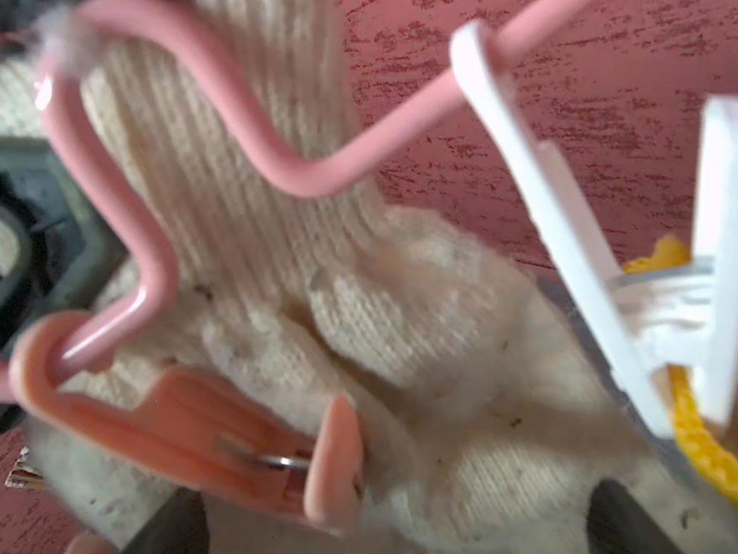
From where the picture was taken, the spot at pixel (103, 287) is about 3.3 inches away.
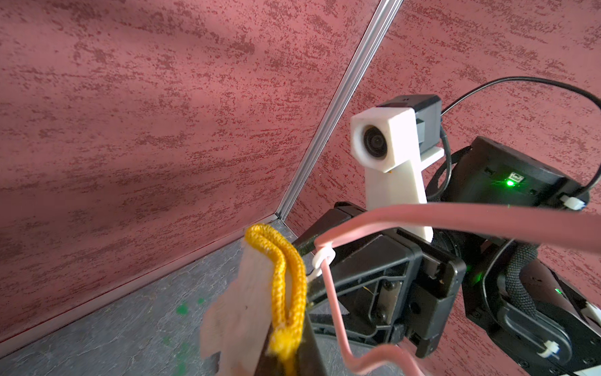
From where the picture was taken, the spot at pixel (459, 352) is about 23.9 inches away.
